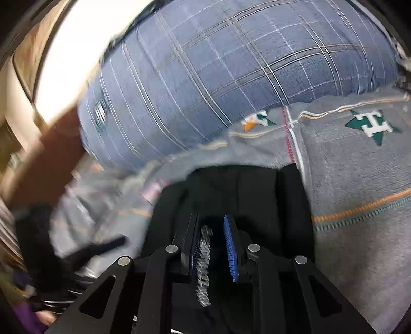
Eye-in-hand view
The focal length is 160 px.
In this picture, how far from the camera is pixel (157, 264)?
6.3 cm.
In this picture, how far from the camera is pixel (250, 67)?
28.6 cm.
In this picture, how far from the camera is pixel (105, 93)?
42.8 cm.
In this picture, how far from the camera is pixel (122, 85)?
39.6 cm.
In this picture, how far from the camera is pixel (258, 258)?
6.7 cm.
In this picture, how far from the camera is pixel (275, 108)?
32.3 cm.
depth from camera for pixel (197, 55)
30.2 cm.
